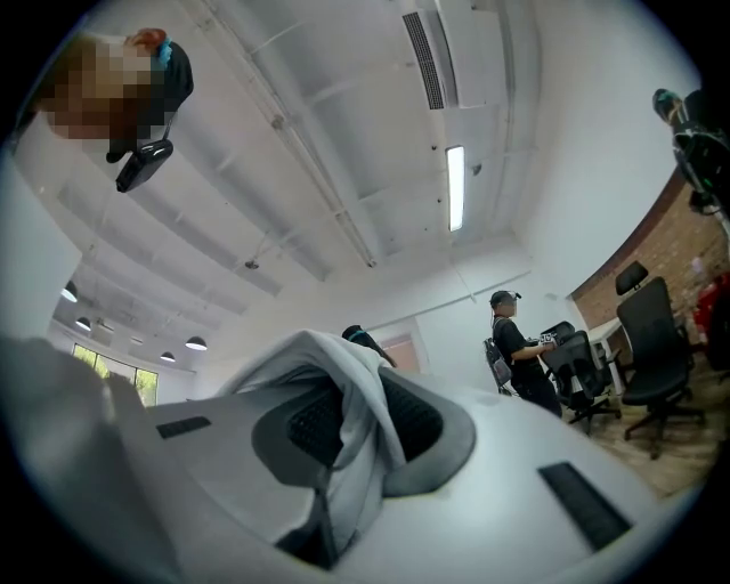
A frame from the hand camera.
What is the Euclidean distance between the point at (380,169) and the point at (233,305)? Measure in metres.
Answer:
Roughly 4.875 m.
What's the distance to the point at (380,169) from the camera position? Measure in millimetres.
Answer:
2032 mm.
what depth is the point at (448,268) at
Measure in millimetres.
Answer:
About 2981 mm from the camera.
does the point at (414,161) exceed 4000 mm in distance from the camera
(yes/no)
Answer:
No.
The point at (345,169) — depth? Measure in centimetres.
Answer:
About 195.8 cm from the camera.
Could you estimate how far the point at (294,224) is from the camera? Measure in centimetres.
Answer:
Maybe 256.7 cm.
